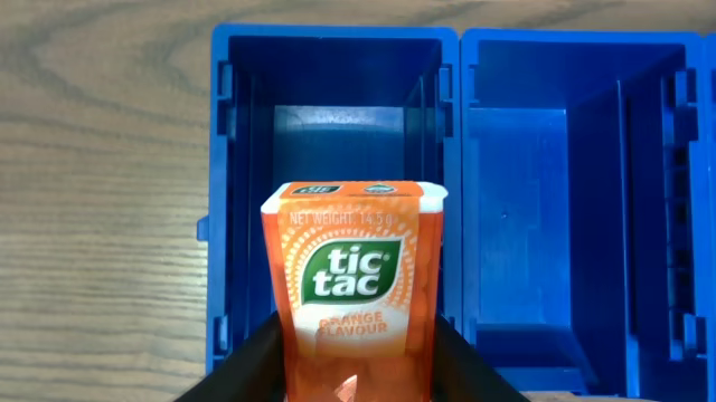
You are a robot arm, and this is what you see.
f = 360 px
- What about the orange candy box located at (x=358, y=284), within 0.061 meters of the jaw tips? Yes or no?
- Yes
